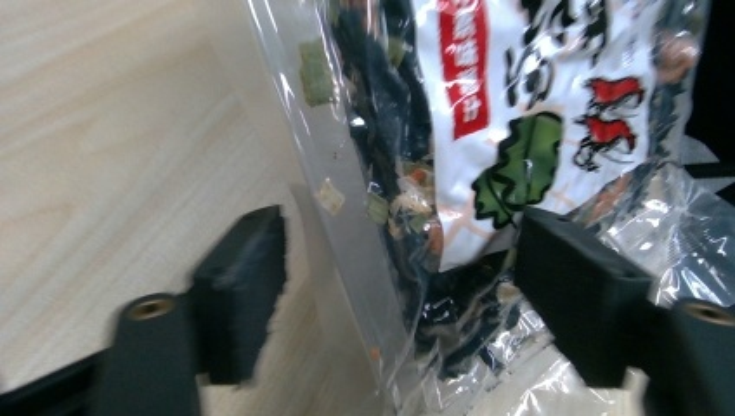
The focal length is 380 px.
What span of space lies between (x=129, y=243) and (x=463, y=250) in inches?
4.14

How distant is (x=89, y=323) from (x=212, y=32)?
0.470ft

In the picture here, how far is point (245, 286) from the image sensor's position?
65 millimetres

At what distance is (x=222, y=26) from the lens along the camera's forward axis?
7.44 inches

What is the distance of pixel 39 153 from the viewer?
127mm

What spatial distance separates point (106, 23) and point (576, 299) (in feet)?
0.690

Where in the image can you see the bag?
(484, 174)

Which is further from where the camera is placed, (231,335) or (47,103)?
(47,103)

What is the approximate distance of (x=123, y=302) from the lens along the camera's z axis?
112 millimetres

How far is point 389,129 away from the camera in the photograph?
77mm

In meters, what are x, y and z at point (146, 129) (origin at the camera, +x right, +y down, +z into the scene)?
(-0.086, -0.031, 0.145)

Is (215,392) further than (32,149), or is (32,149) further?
(32,149)

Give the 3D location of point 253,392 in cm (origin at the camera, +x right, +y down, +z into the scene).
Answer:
(-3.4, 5.5, 11.1)

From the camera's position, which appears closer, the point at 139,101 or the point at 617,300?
the point at 617,300

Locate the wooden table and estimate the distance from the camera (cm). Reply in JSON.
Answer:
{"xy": [111, 130], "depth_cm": 14.0}

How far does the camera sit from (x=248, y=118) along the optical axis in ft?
0.533

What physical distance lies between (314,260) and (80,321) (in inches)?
2.81

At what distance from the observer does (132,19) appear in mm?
174

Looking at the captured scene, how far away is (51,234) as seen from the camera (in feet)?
0.379
